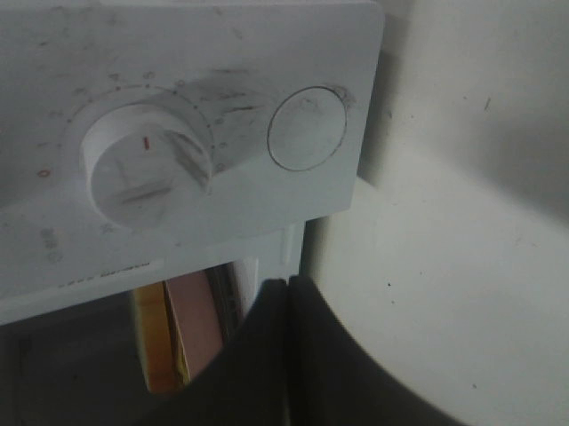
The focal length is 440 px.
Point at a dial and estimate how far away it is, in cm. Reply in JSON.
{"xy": [143, 169], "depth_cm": 12.9}
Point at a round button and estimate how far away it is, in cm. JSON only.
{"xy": [307, 128], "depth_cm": 17.0}
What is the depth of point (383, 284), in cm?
22.6
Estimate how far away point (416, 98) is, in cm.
18.1
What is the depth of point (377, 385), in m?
0.070
